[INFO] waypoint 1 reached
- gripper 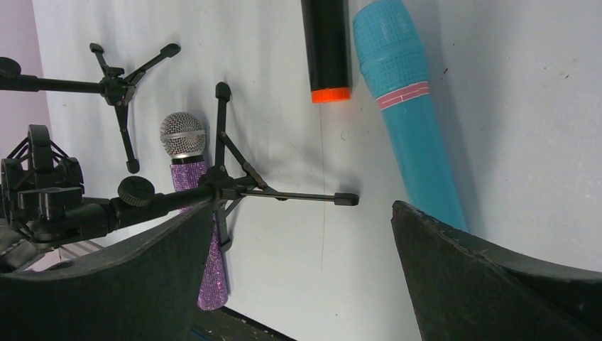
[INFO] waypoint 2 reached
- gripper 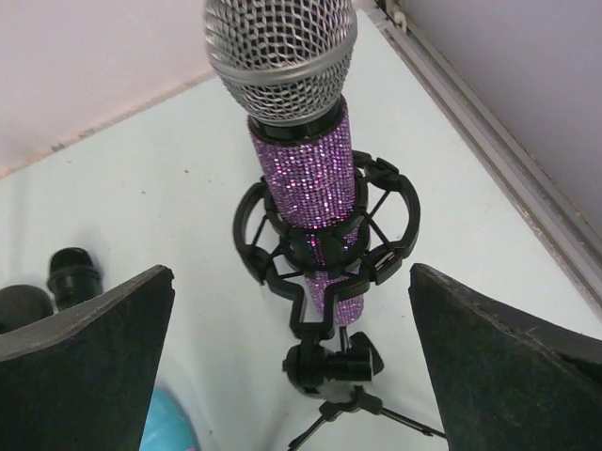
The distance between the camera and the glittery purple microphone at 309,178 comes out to 16.7 cm.
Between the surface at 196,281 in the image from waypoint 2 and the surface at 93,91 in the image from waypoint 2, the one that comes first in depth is the surface at 196,281 in the image from waypoint 2.
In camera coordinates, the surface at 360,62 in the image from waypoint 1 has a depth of 21.8 cm.
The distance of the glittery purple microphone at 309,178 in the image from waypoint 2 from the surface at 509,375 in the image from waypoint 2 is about 10.5 cm.
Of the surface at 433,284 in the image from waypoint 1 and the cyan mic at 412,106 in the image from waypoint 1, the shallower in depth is the surface at 433,284 in the image from waypoint 1.
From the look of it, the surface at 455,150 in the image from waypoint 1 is 22.4 cm from the camera.
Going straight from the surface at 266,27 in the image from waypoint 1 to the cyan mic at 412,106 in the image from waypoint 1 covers 17.7 cm.
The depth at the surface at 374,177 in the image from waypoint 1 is 26.2 cm.
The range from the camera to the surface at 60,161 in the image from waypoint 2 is 54.7 cm.
